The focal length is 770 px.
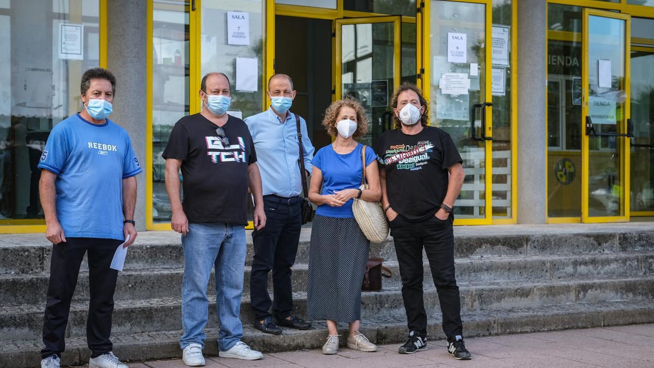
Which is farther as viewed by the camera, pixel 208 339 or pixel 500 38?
pixel 500 38

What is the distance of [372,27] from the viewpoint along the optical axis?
33.1ft

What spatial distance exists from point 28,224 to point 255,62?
2.83 meters

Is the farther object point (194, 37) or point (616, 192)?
point (616, 192)

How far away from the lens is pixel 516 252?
7707 millimetres

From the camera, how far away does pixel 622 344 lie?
609 cm

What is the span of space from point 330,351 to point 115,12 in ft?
13.9

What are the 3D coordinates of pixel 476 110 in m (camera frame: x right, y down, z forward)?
(1.81, -0.89, 9.30)

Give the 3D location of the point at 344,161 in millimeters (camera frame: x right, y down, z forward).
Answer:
(129, -163, 5613)

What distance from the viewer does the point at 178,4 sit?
798cm

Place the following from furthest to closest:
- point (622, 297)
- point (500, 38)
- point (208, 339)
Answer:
point (500, 38), point (622, 297), point (208, 339)

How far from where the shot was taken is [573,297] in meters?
7.23

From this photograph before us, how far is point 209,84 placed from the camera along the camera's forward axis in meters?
5.21

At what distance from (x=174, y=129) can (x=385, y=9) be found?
247 inches

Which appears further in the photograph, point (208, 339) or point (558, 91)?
point (558, 91)

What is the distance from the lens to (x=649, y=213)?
1193 centimetres

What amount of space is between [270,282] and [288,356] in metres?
1.07

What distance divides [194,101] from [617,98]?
18.2ft

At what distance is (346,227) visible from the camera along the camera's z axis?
221 inches

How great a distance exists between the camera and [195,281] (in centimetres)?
509

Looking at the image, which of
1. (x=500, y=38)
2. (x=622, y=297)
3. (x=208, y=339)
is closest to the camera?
(x=208, y=339)

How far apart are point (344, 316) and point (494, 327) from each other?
1.55 metres

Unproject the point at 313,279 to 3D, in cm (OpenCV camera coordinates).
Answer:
(-10, 70, 569)
